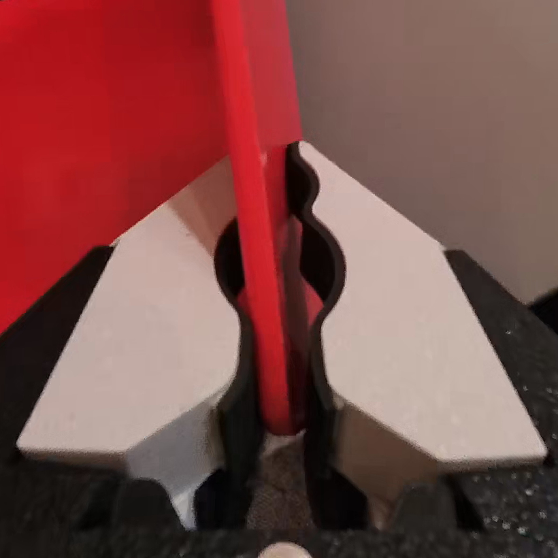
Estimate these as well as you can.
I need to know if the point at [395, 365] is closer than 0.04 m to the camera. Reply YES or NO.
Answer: NO
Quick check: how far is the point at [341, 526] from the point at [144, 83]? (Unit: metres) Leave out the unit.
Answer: 0.167
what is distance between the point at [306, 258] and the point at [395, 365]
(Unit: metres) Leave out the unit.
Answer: 0.042
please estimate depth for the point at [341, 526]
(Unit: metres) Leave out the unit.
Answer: 0.191
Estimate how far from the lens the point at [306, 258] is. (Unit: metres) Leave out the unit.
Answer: 0.114
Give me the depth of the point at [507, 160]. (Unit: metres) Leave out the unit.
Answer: 0.178
